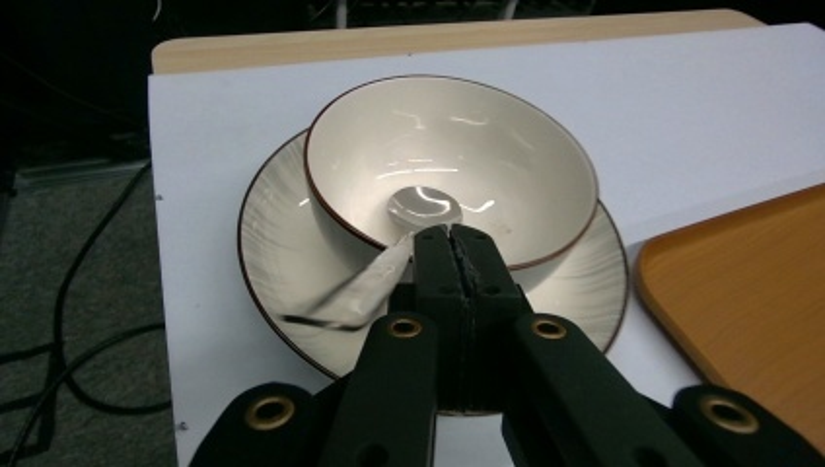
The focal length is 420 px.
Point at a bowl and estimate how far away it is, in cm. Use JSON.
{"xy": [442, 133], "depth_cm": 21.1}
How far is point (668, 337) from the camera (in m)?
0.21
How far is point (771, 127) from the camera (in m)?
0.38
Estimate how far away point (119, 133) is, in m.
1.14
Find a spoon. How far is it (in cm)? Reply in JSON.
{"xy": [423, 209], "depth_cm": 20.0}
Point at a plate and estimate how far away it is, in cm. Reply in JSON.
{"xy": [296, 267], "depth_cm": 19.6}
